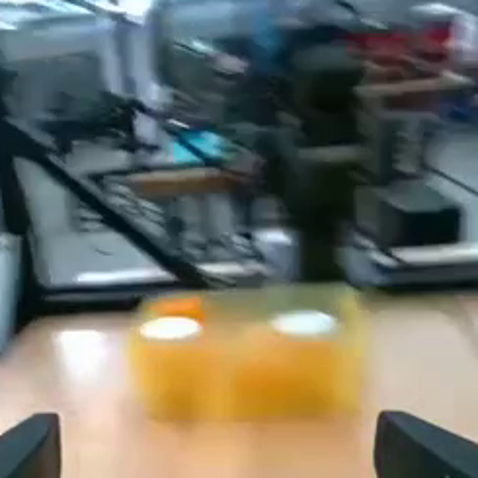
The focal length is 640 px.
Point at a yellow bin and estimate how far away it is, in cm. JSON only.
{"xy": [246, 365], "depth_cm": 48.3}
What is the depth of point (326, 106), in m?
0.55
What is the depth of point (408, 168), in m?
0.56
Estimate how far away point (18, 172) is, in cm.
73.6
